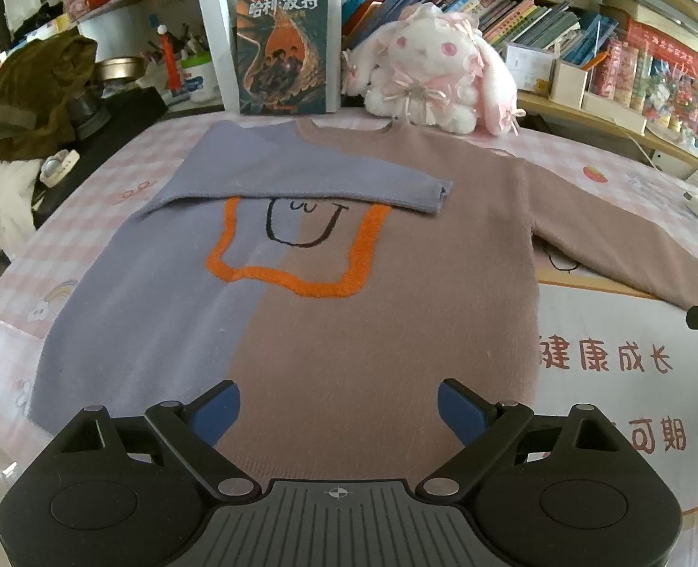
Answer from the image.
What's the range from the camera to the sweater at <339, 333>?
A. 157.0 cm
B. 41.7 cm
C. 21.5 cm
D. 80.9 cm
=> C
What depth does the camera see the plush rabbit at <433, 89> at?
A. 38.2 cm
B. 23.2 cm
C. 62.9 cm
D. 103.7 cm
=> A
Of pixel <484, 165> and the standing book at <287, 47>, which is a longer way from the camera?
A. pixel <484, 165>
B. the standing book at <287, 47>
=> B
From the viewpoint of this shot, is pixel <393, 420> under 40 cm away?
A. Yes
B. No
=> A
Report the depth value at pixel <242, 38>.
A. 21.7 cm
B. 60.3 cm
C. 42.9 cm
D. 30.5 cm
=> C
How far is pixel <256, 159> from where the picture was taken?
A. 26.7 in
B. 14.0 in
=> B
